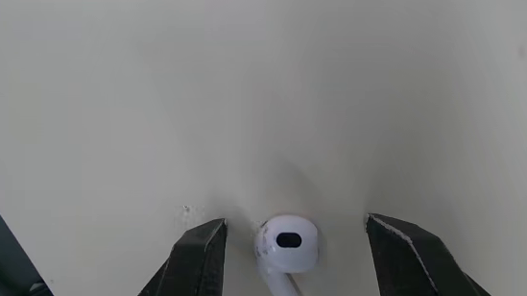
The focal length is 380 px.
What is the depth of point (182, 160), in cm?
10.1
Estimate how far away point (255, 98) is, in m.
0.096
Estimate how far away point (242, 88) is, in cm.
9.6
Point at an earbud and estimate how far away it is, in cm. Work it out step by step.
Location: (285, 254)
Endpoints: (259, 267), (313, 267)
Apparent size = 313 − 259 = 54 px
Physical size ≈ 1.5 cm
Depth = focal length × physical size / apparent size = 380 × 1.5 / 54 = 10.6 cm
